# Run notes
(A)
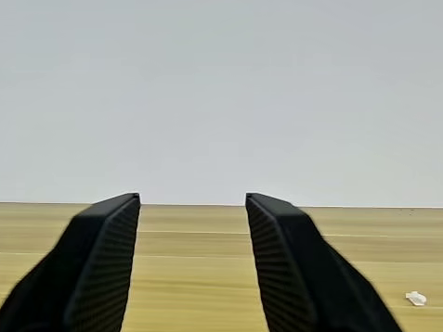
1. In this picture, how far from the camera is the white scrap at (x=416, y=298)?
32.8 cm from the camera.
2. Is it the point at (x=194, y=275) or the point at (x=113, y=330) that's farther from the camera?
the point at (x=194, y=275)
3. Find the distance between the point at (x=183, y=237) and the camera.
Close to 49.2 cm.
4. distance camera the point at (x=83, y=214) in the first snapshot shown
About 7.0 cm from the camera.
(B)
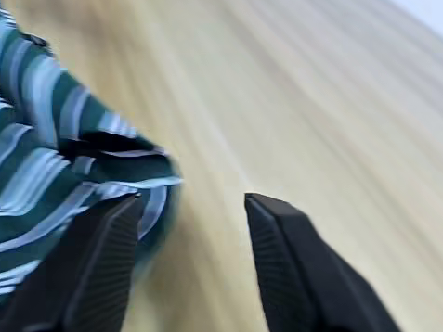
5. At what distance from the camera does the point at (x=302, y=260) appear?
Estimated at 6.5 cm.
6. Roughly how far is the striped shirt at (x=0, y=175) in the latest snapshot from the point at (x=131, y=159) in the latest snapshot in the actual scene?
About 6.9 cm, straight-line.
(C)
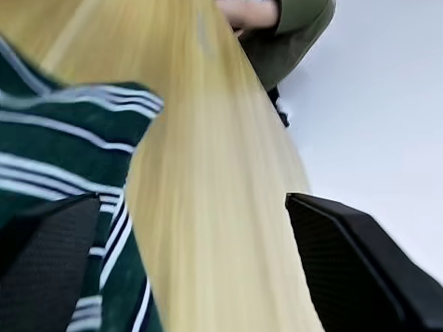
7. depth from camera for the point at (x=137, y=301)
Maybe 14.0 cm.
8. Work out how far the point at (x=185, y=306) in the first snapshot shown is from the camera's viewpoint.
I'd say 28.9 cm.
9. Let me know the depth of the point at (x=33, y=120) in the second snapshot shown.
It's roughly 14.9 cm from the lens.
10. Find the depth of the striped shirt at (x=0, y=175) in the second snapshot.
About 13.7 cm.
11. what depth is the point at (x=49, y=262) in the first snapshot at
That's 5.7 cm.
